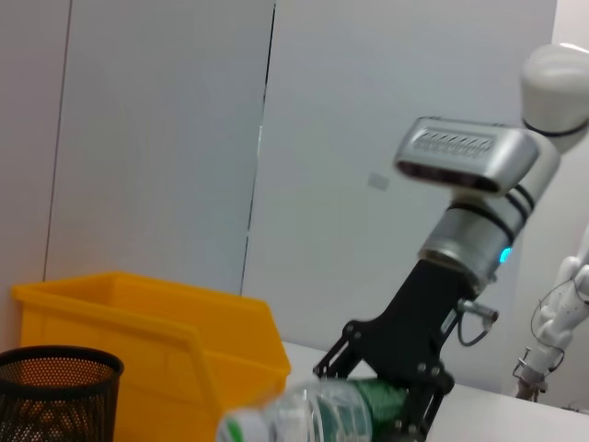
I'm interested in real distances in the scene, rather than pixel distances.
Q: How far off is the spot at pixel 148,105 from the spot at pixel 103,66?
A: about 8.1 centimetres
Q: depth from camera for the spot at pixel 192,288
A: about 57.9 centimetres
Q: Can you tell how far the spot at pixel 13,320 is from the camera?
A: about 50.2 centimetres
Q: How much extra depth does the spot at pixel 533,343 have over the spot at pixel 391,273?
A: about 121.1 centimetres
